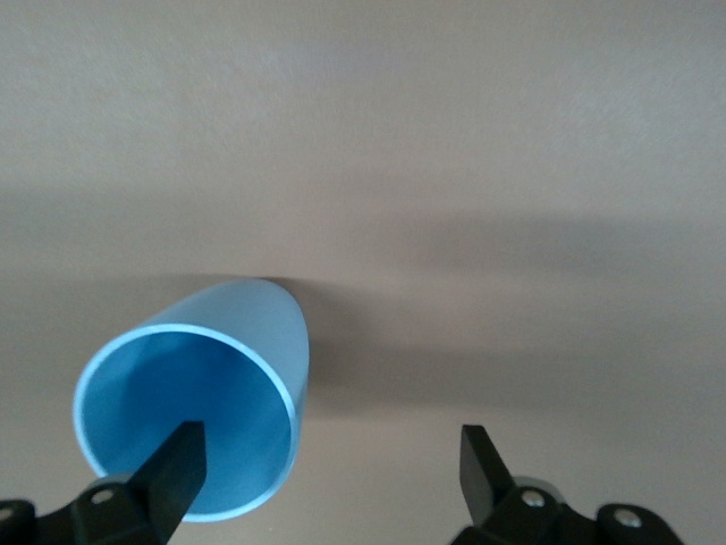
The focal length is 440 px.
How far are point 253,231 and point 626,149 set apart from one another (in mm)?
199

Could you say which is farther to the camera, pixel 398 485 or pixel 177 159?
pixel 398 485

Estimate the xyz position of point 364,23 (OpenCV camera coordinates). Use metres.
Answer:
(-0.001, -0.120, 0.209)

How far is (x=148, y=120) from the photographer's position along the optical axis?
0.22 metres

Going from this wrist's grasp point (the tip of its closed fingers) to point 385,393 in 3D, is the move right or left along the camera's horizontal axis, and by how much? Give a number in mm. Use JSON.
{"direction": "right", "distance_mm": 22}

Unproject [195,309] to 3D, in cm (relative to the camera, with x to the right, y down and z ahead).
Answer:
(-6.5, 1.3, 16.6)

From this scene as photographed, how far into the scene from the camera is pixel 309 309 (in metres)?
0.25

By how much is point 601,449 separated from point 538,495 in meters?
0.20

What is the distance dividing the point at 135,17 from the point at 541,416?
30.6cm

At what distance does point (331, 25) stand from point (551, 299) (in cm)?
18.3

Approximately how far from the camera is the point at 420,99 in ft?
0.71

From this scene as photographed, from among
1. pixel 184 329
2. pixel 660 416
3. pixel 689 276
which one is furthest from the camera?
pixel 660 416

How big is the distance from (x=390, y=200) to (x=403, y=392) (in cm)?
11.3

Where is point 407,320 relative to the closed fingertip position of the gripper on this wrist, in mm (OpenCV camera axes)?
(34, -34, 85)

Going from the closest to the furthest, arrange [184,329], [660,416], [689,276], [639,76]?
[184,329], [639,76], [689,276], [660,416]

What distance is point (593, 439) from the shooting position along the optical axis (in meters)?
0.27

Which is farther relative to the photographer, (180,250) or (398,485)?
(398,485)

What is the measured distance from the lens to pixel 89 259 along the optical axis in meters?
0.24

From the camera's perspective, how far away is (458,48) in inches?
8.35

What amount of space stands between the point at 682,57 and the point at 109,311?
1.076 ft

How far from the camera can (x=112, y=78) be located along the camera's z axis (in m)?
0.22

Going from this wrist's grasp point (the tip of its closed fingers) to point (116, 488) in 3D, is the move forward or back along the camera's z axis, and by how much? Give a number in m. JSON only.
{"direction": "back", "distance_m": 0.054}

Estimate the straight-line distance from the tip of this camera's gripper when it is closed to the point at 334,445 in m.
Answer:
0.12

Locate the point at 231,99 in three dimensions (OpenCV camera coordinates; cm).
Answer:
(-6.7, -8.7, 21.8)

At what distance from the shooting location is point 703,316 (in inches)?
9.73

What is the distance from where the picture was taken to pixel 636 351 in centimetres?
25.3

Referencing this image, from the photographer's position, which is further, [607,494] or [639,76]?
[607,494]
